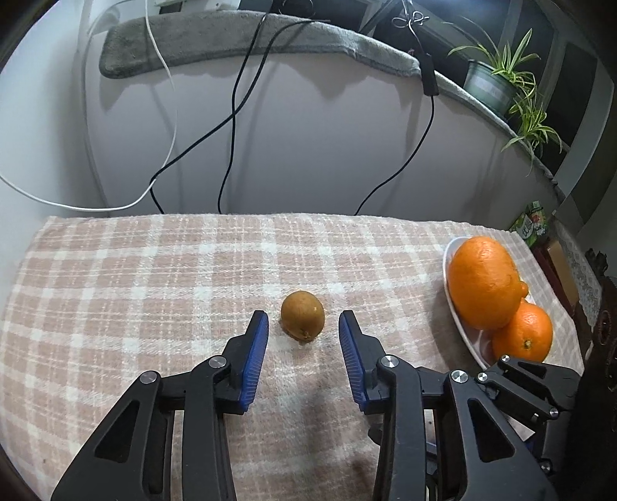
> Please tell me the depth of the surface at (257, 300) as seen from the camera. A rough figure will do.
approximately 0.16m
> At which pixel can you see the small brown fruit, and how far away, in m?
(303, 321), 0.13m
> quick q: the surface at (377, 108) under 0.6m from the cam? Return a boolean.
true
